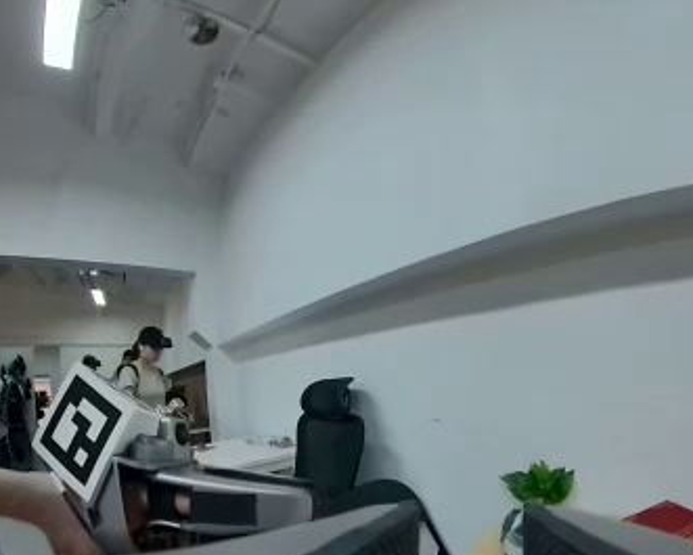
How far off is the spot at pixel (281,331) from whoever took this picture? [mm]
Looks like 2194 mm.

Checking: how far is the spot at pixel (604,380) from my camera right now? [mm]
The depth is 563 mm.

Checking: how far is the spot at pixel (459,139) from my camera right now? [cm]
About 93.7 cm from the camera.

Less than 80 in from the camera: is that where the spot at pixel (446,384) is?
yes

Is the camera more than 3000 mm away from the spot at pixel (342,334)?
no

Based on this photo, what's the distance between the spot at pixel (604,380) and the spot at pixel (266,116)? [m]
Estimated: 3.141 m.

